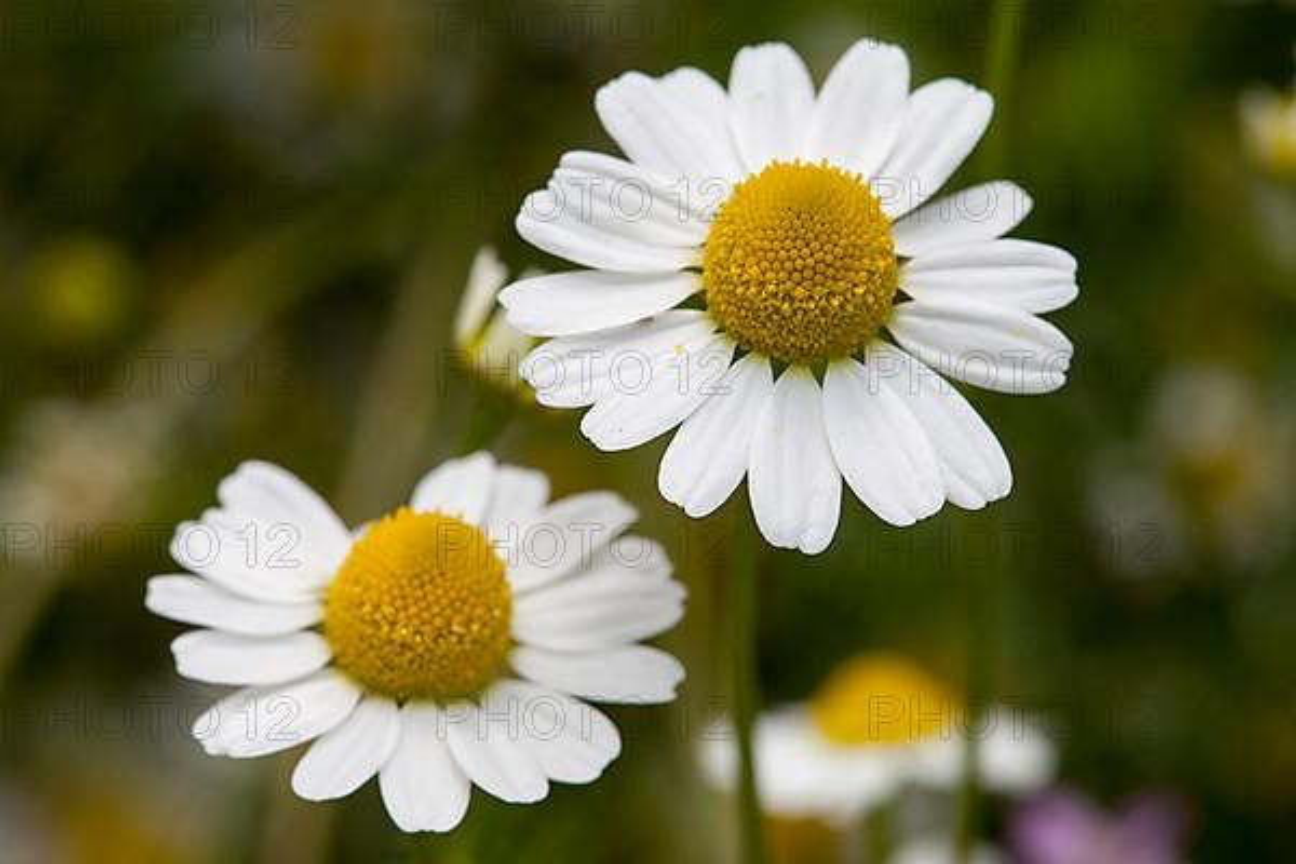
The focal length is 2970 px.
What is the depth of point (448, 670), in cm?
12.9
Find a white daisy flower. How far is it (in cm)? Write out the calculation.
Pixel: (791, 290)
Opposite edges: (523, 208), (1063, 372)
Size in pixels = √((1063 - 523)² + (372 - 208)²) = 564 px
Real size ≈ 2.4 cm
Depth = focal length × real size / size in pixels = 2970 × 2.4 / 564 = 12.6 cm
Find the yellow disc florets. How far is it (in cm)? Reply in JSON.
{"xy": [800, 262], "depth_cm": 12.7}
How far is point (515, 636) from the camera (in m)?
0.132
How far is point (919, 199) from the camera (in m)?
0.129
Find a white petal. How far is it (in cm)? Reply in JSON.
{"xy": [592, 299], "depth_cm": 12.7}
